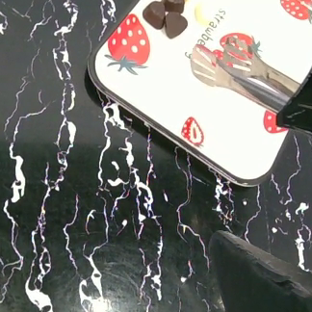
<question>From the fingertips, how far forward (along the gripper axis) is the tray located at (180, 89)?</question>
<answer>Approximately 332 millimetres.</answer>
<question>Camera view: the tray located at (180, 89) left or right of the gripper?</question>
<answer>Right.</answer>
